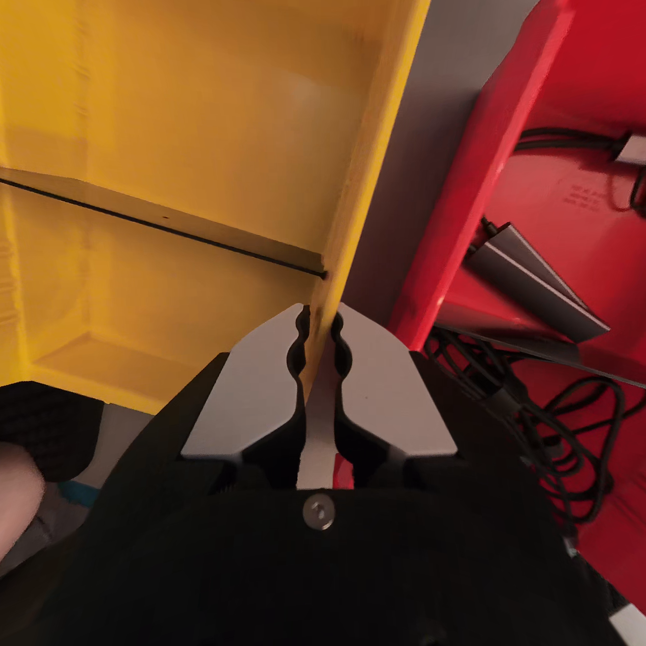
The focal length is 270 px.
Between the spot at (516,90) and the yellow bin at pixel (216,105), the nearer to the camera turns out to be the spot at (516,90).
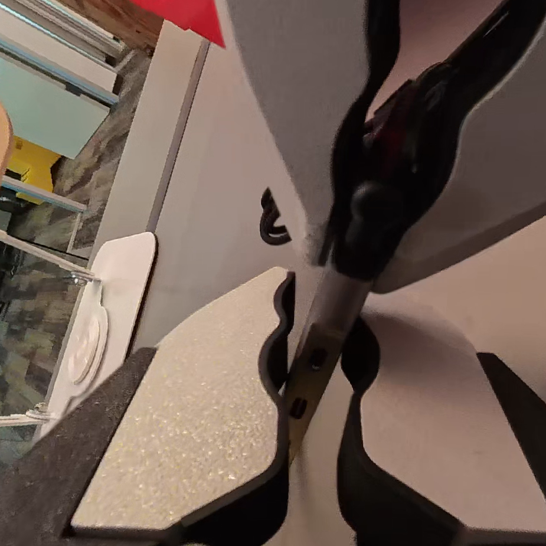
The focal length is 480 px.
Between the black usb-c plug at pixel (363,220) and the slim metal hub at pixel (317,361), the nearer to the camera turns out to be the black usb-c plug.
